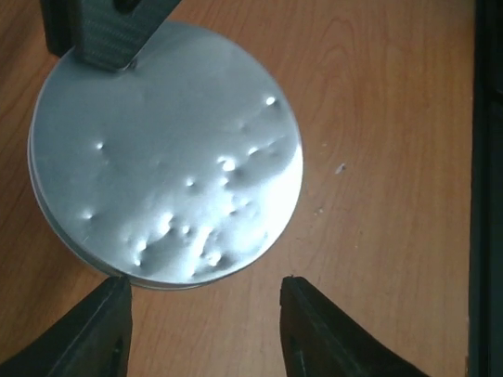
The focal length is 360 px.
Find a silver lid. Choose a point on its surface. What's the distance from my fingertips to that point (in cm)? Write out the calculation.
Where the fingertips would meet: at (208, 299), depth ≈ 9.5 cm
Silver lid: at (166, 160), depth ≈ 10.4 cm
Forward = object depth - fingertip depth = 10.4 - 9.5 = 0.9 cm
Right of the fingertips ≈ -1.2 cm
Down from the fingertips ≈ -3.7 cm
Straight-line distance = √(forward² + right² + down²) = √(0.9² + (-1.2)² + (-3.7)²) = 4.0 cm
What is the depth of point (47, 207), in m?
0.092
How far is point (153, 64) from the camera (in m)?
0.110
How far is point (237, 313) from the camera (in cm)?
20.0
